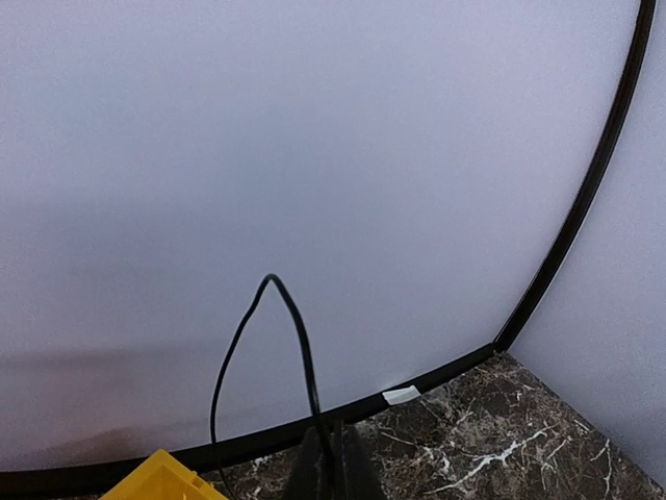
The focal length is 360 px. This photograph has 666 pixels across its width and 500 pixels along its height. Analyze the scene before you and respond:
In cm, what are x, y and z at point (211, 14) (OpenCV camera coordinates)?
(-5.3, -11.1, 13.6)

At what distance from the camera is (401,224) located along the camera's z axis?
11.73 inches

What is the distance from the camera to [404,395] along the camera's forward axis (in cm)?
46.7

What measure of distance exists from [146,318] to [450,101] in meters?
0.270

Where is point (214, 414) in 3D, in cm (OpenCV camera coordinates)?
(-9.7, 14.4, 28.4)

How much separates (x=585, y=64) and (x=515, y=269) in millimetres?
354

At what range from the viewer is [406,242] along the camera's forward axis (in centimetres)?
31.4

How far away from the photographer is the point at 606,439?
0.452 m

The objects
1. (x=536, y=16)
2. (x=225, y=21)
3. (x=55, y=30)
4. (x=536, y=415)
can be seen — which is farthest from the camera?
(x=536, y=415)

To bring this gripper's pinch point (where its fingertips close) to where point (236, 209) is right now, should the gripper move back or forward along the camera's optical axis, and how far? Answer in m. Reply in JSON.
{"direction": "forward", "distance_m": 0.110}

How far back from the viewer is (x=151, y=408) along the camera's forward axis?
239mm

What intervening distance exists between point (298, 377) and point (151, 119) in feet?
0.856

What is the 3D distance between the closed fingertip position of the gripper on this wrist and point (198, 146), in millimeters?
148

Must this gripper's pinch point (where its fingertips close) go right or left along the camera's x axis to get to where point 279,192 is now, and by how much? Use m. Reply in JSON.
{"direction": "left", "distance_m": 0.030}

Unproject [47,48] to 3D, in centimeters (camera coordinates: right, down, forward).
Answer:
(-11.8, -8.6, 10.2)

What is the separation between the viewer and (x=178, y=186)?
174mm

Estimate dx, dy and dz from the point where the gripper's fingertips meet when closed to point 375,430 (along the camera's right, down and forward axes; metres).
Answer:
(0.056, 0.151, 0.280)

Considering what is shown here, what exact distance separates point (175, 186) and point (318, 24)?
0.117 metres

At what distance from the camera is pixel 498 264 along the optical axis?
0.485 meters

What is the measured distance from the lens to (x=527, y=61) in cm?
28.7

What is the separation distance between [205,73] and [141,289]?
12.5cm

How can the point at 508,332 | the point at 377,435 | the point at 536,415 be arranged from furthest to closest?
the point at 508,332, the point at 536,415, the point at 377,435

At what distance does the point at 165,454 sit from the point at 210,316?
10.1cm

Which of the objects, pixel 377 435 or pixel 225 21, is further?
pixel 377 435

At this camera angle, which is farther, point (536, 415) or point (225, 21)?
point (536, 415)

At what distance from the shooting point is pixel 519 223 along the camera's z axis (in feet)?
1.513

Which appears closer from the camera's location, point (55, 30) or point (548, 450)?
point (55, 30)
